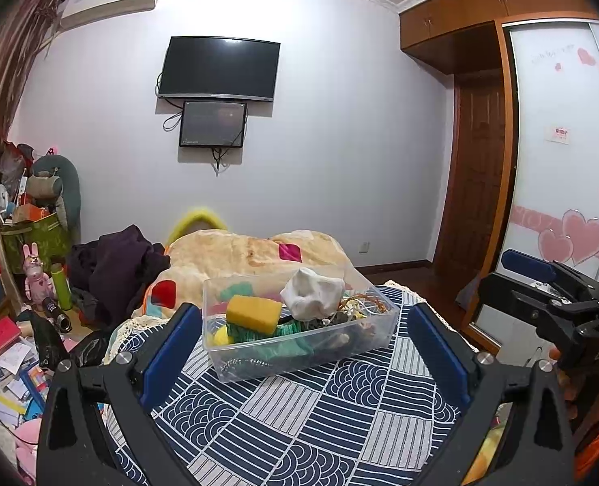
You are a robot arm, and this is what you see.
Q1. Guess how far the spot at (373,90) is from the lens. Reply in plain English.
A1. It's roughly 1.61 metres from the lens.

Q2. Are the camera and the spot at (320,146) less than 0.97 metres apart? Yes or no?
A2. no

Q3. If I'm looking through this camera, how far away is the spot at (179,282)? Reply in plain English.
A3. Its depth is about 0.66 metres.

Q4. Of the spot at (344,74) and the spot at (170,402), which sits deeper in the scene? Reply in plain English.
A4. Probably the spot at (344,74).

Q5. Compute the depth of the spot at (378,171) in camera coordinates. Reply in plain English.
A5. The depth is 1.86 metres.

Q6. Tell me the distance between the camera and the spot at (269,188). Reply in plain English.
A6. I'd estimate 1.62 metres.

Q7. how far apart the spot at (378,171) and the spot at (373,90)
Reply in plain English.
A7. roughly 0.67 metres

